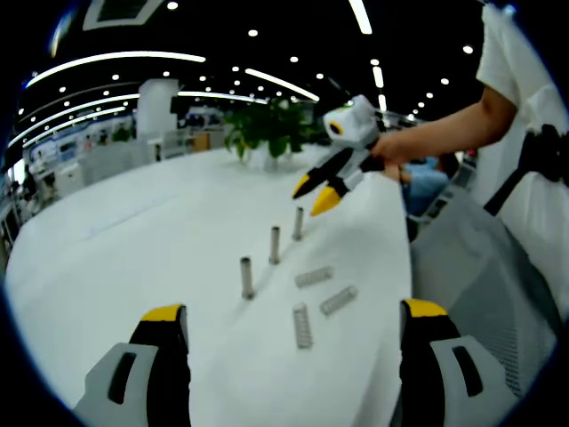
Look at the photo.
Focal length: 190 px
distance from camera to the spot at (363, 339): 16.5 centimeters
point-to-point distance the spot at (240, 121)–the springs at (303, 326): 75.4 centimeters
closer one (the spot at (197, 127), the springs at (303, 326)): The springs at (303, 326)
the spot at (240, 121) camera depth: 68.7 centimeters
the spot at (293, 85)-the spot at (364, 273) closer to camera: The spot at (364, 273)
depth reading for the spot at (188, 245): 28.2 centimeters
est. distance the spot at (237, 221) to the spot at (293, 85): 590.0 centimeters
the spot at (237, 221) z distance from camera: 37.0 centimeters
